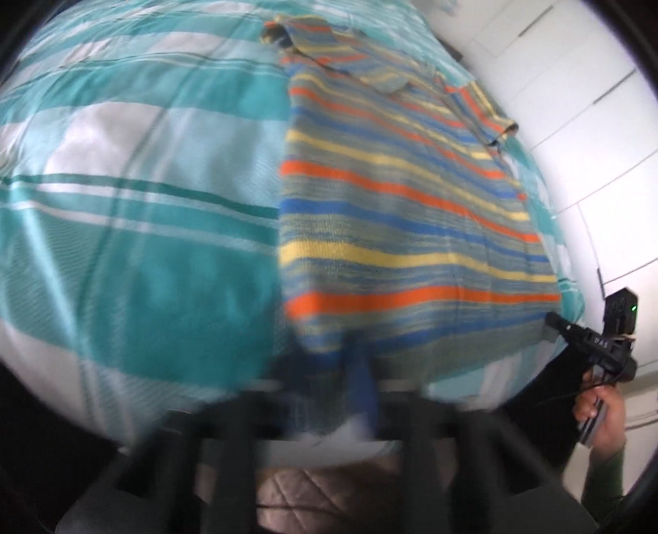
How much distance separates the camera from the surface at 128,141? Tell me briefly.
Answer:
It's 108 millimeters away.
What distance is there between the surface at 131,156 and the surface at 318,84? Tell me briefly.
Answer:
It's about 164 millimeters.
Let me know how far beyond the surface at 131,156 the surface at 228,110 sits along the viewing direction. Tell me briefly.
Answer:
The surface at 228,110 is 39 millimeters farther back.
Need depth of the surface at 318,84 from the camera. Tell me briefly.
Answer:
The surface at 318,84 sits about 181 millimeters away.
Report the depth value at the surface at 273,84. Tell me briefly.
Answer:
It's 171 millimeters away.
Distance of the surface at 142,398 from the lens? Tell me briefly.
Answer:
Somewhere near 80 millimeters.
